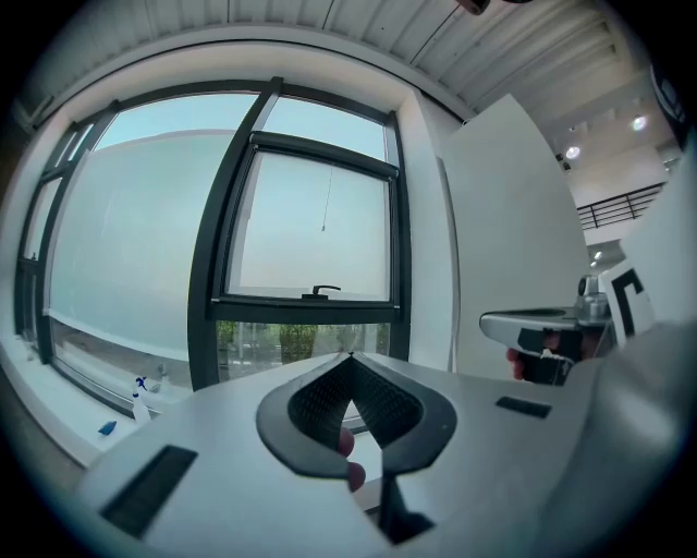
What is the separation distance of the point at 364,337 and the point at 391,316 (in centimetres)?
18.2

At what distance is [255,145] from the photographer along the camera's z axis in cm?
62.5

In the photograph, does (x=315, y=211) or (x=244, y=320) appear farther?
(x=315, y=211)

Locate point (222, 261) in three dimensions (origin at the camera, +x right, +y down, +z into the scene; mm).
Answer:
(-498, -61, 556)

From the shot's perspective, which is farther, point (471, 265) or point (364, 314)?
point (364, 314)

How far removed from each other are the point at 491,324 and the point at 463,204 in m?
0.596

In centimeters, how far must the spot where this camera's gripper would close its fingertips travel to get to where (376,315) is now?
69.9

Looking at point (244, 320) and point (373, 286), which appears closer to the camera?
point (244, 320)

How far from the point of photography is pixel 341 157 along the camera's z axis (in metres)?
0.767

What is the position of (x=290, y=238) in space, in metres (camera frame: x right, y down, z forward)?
(-0.275, -0.181, 0.738)

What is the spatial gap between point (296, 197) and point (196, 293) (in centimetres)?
62.3

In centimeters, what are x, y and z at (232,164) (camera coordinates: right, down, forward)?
(-51.7, -50.1, 55.6)

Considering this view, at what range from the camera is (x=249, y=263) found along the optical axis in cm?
66.2

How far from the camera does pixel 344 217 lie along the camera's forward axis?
2.792ft

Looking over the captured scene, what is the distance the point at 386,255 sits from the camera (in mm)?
905

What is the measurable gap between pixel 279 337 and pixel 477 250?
0.865 m

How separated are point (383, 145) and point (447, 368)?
1.435 meters

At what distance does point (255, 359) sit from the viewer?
638mm

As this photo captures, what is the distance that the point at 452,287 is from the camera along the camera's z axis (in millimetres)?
582

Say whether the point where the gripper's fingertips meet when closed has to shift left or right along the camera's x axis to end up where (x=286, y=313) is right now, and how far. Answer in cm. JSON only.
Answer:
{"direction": "left", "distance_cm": 26.1}

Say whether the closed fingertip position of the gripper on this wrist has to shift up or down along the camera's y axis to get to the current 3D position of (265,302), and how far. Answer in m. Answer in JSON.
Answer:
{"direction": "down", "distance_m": 0.050}

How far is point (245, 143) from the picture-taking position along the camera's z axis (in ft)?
1.918

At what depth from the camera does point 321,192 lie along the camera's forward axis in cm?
82.0

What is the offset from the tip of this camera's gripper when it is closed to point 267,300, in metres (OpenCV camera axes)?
(-0.336, 0.042, 0.509)

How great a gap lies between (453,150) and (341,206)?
0.612 meters
